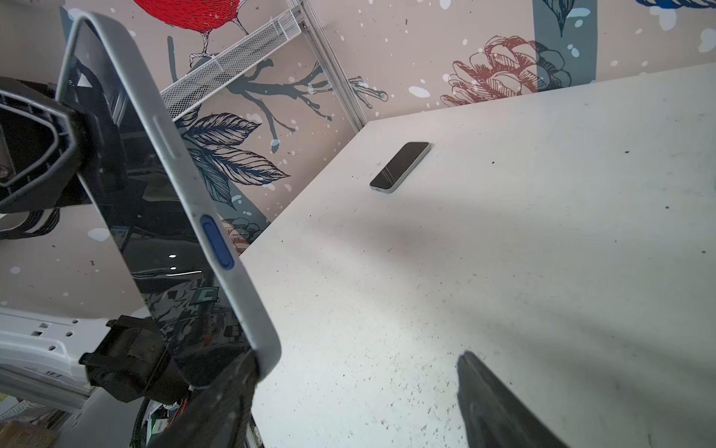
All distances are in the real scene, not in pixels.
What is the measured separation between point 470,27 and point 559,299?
520mm

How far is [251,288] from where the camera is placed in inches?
3.83

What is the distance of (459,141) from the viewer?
0.517m

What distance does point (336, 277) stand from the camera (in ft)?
1.412

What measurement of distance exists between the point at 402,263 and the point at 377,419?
183 millimetres

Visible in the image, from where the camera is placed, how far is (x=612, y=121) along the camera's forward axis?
35.8cm

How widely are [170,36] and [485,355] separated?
83.5cm

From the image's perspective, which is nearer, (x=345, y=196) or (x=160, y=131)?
(x=160, y=131)

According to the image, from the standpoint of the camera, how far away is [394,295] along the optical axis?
1.141 feet

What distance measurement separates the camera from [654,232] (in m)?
0.246

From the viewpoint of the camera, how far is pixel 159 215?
0.101 m

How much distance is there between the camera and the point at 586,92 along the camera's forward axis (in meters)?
0.425

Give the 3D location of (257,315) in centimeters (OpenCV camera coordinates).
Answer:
(-3.8, 3.4, 9.6)

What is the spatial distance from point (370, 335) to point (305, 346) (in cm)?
10.7

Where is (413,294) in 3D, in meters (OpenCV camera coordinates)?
(0.074, 0.093, 0.334)

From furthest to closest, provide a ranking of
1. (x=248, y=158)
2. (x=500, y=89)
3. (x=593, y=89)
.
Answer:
1. (x=248, y=158)
2. (x=500, y=89)
3. (x=593, y=89)

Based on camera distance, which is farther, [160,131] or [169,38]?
[169,38]
